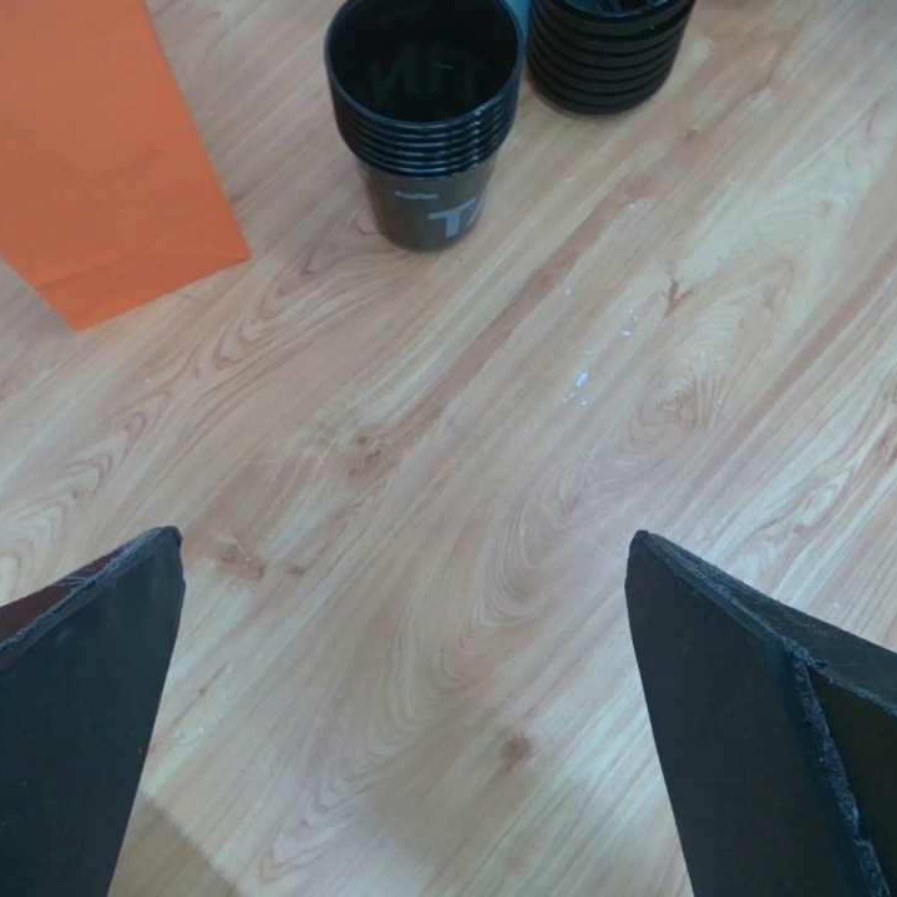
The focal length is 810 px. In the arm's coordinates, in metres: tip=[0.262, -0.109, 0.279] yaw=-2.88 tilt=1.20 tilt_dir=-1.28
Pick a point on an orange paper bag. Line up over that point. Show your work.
Orange paper bag: at (15, 91)
Where the gripper would land: (444, 667)
Offset right in the picture ≈ -0.162 m
Offset up in the picture ≈ 0.203 m
Picture right, in the arm's axes = (cos(yaw), sin(yaw)) = (cos(-2.88), sin(-2.88)) = (-0.966, -0.259)
Picture up, in the arm's axes = (-sin(yaw), cos(yaw)) = (0.259, -0.966)
Move = offset right · picture right + offset up · picture up = -0.162 · (-0.966, -0.259) + 0.203 · (0.259, -0.966) = (0.209, -0.154) m
New position = tip + move = (0.262, -0.109) + (0.209, -0.154) = (0.471, -0.263) m
Length of the move = √(0.209² + (-0.154)²) = 0.260 m
Lined up before moving (within 0.02 m)? 0.260 ≥ 0.02, so no
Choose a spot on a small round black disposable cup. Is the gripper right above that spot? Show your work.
Small round black disposable cup: at (425, 57)
Where the gripper would land: (444, 667)
Offset right in the picture ≈ -0.006 m
Offset up in the picture ≈ 0.295 m
Picture right, in the arm's axes = (cos(yaw), sin(yaw)) = (cos(-2.88), sin(-2.88)) = (-0.966, -0.259)
Picture up, in the arm's axes = (-sin(yaw), cos(yaw)) = (0.259, -0.966)
Move = offset right · picture right + offset up · picture up = -0.006 · (-0.966, -0.259) + 0.295 · (0.259, -0.966) = (0.082, -0.283) m
New position = tip + move = (0.262, -0.109) + (0.082, -0.283) = (0.344, -0.392) m
Length of the move = √(0.082² + (-0.283)²) = 0.295 m
Lined up (within 0.02 m)? 0.295 ≥ 0.02, so no
